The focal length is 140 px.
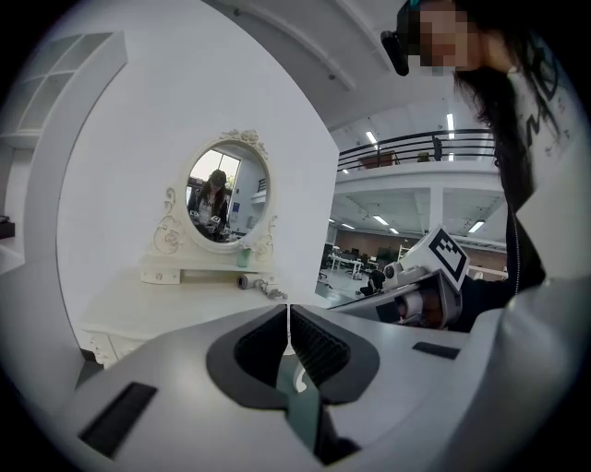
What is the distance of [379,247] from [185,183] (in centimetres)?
601.3

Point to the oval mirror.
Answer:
[226, 196]

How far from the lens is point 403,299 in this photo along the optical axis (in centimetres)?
12.4

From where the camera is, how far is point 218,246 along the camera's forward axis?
0.675 m

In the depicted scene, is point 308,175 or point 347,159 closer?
point 308,175

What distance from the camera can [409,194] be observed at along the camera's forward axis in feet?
7.578

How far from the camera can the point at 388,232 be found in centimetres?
490.4

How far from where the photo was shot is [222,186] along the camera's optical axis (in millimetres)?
676

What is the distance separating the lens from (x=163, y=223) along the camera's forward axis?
0.494 metres

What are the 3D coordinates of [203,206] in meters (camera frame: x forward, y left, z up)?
(0.627, 0.451, 0.153)

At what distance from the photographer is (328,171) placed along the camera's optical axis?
117.6 centimetres

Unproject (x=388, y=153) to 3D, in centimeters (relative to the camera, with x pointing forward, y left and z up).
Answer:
(248.7, -212.6, 185.3)

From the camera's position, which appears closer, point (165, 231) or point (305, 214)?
point (165, 231)

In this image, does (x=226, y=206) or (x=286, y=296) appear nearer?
(x=286, y=296)

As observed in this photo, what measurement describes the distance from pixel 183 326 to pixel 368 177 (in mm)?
3289

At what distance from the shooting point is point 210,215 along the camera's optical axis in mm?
656

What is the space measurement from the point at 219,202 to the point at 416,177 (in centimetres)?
298.2

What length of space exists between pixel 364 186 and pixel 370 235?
10.777 feet
